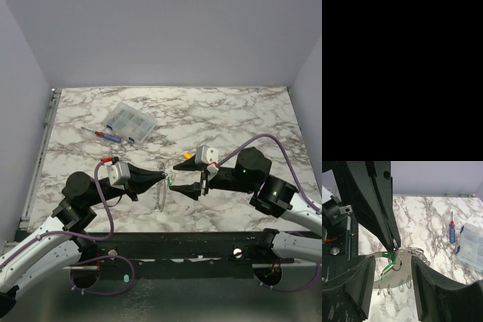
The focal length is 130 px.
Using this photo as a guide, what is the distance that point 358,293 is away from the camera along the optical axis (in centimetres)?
8.8

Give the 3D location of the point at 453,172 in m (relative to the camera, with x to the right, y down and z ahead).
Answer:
(0.270, -0.368, 0.711)

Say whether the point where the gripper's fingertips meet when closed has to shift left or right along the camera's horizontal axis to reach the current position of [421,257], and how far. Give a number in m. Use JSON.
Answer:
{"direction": "right", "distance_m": 0.035}

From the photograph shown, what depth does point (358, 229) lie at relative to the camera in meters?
0.528

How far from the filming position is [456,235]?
0.601 metres

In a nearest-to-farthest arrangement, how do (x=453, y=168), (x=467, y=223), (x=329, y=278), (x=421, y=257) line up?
(x=421, y=257)
(x=329, y=278)
(x=467, y=223)
(x=453, y=168)

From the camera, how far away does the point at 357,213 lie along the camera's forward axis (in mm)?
179

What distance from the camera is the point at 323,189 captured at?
381mm

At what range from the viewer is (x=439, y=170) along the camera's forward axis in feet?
2.243

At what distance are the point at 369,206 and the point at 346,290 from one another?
0.096 metres

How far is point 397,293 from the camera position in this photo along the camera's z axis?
414 millimetres

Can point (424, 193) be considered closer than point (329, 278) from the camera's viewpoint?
No

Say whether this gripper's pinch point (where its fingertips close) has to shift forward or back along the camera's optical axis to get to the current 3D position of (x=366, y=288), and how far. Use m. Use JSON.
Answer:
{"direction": "back", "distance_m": 0.041}

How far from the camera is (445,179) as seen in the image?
73.6 cm

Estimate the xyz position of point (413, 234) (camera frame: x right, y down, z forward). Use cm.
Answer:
(4.4, -2.9, 56.0)

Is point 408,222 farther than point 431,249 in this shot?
Yes

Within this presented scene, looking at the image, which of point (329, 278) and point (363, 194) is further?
point (329, 278)

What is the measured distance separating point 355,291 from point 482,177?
940mm

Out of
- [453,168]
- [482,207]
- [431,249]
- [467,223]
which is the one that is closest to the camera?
[431,249]

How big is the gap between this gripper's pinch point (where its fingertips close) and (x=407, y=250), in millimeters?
21

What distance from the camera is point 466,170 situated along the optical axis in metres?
0.714

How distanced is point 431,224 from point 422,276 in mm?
550

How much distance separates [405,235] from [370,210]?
413 mm

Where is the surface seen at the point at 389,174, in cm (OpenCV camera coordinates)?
(-1.5, -7.6, 14.7)

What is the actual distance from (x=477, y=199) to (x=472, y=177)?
5.08 inches

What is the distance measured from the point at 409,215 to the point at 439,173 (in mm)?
295

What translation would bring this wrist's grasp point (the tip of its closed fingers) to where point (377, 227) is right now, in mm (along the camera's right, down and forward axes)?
(-17, -37, 0)
